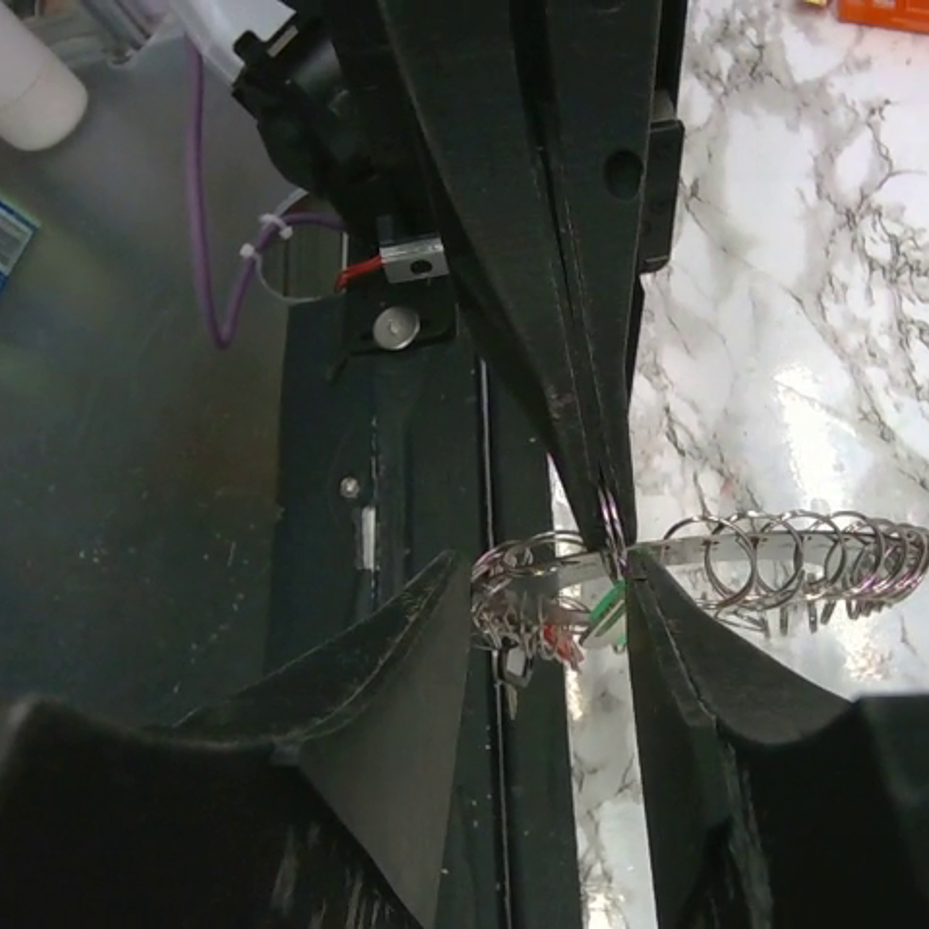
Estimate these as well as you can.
Query: What is the distance that the fingertips are from the green key at (608,616)?
Result: About 4.4cm
